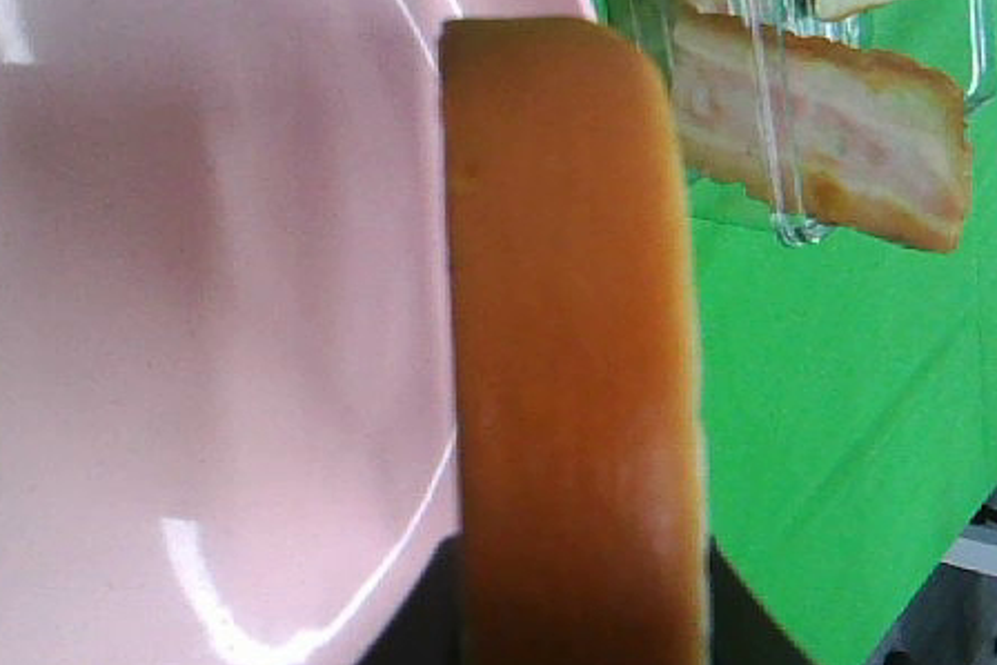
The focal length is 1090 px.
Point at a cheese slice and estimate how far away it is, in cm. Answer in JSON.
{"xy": [568, 234], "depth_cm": 7.6}
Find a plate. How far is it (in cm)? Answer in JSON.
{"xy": [159, 396], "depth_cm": 19.2}
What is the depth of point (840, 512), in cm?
42.1
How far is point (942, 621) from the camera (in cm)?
274.3
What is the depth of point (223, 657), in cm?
20.8
